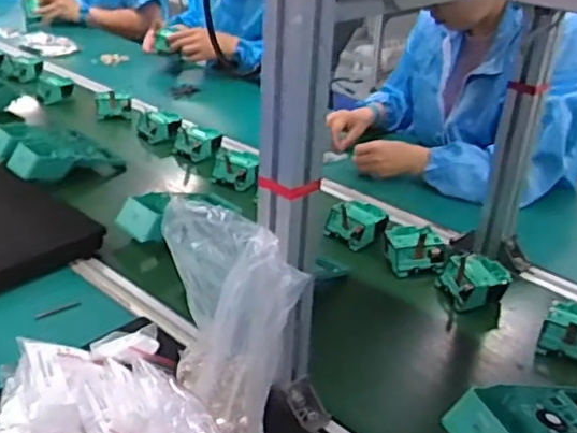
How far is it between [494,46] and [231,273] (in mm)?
777

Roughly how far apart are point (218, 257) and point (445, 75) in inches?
31.18

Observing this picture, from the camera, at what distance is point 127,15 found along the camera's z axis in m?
2.043

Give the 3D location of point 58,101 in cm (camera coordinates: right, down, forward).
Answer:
(-49.9, -24.9, 150.3)

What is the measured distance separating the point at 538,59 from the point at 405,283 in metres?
0.330

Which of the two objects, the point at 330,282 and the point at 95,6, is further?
the point at 95,6

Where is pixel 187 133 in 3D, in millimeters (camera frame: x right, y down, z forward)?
(-186, -151, 1267)

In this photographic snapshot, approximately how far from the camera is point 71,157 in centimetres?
119.0

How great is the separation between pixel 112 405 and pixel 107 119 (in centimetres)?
92.5

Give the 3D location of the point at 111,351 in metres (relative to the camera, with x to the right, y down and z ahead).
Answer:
(-0.178, 0.136, 0.680)

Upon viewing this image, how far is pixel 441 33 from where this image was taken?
1.274 metres

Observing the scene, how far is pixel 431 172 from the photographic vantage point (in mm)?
1172

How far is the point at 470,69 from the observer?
1214 mm

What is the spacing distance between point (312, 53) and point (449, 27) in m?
0.746

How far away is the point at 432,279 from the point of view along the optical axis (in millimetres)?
923

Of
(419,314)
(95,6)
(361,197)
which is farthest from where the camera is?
(95,6)

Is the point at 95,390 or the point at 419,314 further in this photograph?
the point at 419,314

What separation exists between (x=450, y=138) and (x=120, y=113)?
67.5 cm

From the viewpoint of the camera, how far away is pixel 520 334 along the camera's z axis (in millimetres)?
829

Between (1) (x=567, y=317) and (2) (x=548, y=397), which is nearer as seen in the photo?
(2) (x=548, y=397)

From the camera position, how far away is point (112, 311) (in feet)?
2.762

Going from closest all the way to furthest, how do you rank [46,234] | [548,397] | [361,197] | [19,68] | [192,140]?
1. [548,397]
2. [46,234]
3. [361,197]
4. [192,140]
5. [19,68]

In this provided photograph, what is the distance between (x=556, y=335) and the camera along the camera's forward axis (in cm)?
78.2
